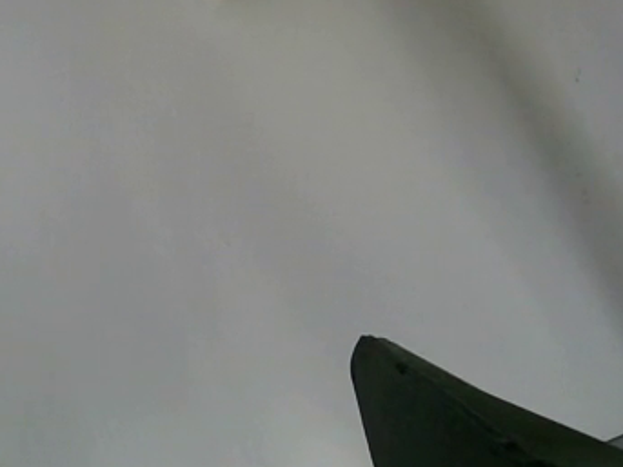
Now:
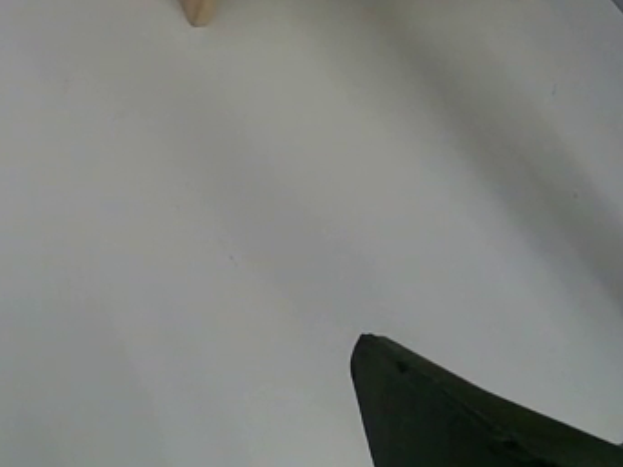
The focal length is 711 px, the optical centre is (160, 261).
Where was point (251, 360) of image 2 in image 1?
[239, 347]
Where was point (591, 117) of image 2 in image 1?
[615, 106]
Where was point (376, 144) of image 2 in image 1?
[387, 129]
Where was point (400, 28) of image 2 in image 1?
[425, 3]
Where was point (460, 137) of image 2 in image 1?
[475, 123]
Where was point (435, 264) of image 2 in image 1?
[433, 256]
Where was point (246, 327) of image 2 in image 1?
[237, 314]
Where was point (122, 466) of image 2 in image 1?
[106, 444]
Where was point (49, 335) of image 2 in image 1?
[44, 314]
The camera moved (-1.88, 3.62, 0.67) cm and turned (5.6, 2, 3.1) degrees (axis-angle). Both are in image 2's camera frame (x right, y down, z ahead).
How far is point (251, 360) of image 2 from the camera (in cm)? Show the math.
Same point in image 1: (239, 347)
Lens distortion: small
With the camera's turn undone = (239, 347) rotated by (-5.6, -2, -3.1) degrees = (222, 414)
Disparity in y = 414 - 360 = 54 px
Pixels from centre = 414 - 261 = 153 px
Depth = (focal length * move down - pixels from centre * move ahead) / disparity = (711 * 3.62 - 153 * 0.67) / 54 = (2573.82 - 102.51) / 54 = 2471.31 / 54 = 45.8 cm
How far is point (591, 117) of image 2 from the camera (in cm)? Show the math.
Same point in image 1: (615, 106)
Lens distortion: too large to triangulate
Depth: about 66.1 cm
